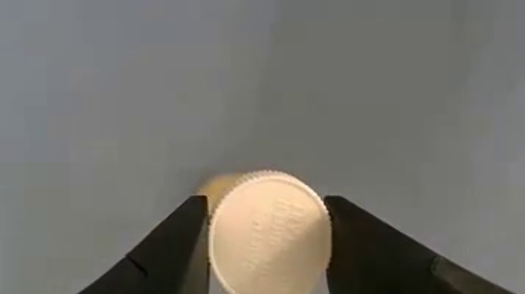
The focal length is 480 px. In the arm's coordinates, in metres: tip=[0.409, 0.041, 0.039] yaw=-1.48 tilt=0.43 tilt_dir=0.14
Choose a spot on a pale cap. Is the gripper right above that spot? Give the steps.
Pale cap: pixel (269, 240)
Spot straight below the gripper: (277, 222)
Offset right in the image ≈ -0.002 m
Offset up in the image ≈ -0.002 m
Image right, in the arm's axes = (cos(yaw), sin(yaw)) = (cos(-1.48), sin(-1.48)) = (0.091, -0.996)
Image up, in the arm's axes = (-sin(yaw), cos(yaw)) = (0.996, 0.091)
Move = offset right * image right + offset up * image up = -0.002 * (0.091, -0.996) + (-0.002) * (0.996, 0.091) = (-0.002, 0.002) m
Goal = tip + move = (0.409, 0.041) + (-0.002, 0.002) = (0.407, 0.043) m
Length of the move = sqrt((-0.002)^2 + 0.002^2) = 0.003 m
Lined up (within 0.02 m)? 0.003 < 0.02, so yes
